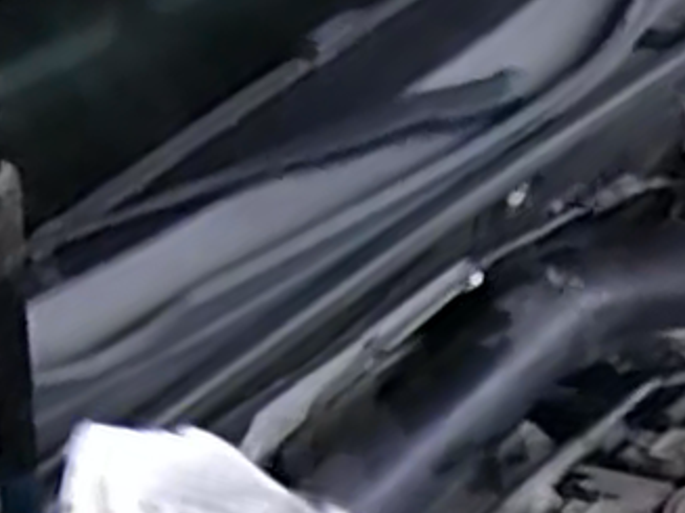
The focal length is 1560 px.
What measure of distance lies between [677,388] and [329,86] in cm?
34.1

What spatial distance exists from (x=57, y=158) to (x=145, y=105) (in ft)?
0.34

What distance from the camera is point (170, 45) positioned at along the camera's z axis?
1.20 metres

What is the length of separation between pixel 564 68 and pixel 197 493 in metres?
0.80

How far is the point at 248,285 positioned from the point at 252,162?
0.13 metres

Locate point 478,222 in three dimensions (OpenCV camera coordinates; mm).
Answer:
(97, -24, 1112)

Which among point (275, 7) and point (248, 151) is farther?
point (275, 7)

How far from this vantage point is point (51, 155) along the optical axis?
1.07m

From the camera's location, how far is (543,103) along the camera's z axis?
4.032 ft

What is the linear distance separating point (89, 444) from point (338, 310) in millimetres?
543

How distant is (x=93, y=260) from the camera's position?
104.0 centimetres

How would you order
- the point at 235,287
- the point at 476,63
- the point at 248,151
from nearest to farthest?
the point at 235,287
the point at 248,151
the point at 476,63

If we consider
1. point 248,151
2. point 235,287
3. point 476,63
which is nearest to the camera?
point 235,287

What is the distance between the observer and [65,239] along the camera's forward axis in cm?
103.1

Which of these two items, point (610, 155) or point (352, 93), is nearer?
point (352, 93)

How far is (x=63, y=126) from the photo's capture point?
108.7 centimetres

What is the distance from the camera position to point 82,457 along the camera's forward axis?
0.53 m

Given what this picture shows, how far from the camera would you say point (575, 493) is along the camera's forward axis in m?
1.04

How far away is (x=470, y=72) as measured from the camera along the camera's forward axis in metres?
1.25

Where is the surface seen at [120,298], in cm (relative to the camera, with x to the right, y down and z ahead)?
(-14.5, 2.8, 103.4)

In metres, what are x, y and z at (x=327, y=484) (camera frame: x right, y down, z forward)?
(-0.010, 0.149, 1.021)

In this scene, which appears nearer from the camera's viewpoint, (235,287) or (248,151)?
(235,287)

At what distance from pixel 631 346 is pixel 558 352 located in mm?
123
